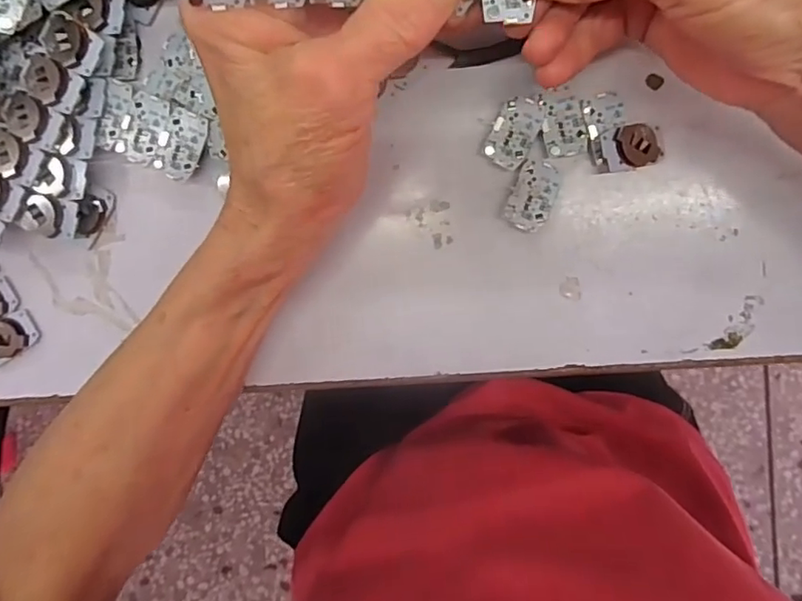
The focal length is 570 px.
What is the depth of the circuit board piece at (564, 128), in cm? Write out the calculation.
Opposite edges: (563, 90), (563, 158)
Actual size: about 2.8 cm
Size in pixels = 158 - 90 = 68 px
Distance = focal length * actual size / size in pixels = 570 * 2.8 / 68 = 23.5 cm
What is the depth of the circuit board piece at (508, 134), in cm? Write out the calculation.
Opposite edges: (531, 98), (497, 166)
Actual size: about 3.2 cm
Size in pixels = sqrt((531 - 497)^2 + (166 - 98)^2) = 76 px
Distance = focal length * actual size / size in pixels = 570 * 3.2 / 76 = 24.0 cm
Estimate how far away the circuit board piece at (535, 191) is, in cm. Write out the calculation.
Opposite edges: (547, 161), (520, 230)
Actual size: about 3.2 cm
Size in pixels = sqrt((547 - 520)^2 + (230 - 161)^2) = 74 px
Distance = focal length * actual size / size in pixels = 570 * 3.2 / 74 = 24.6 cm
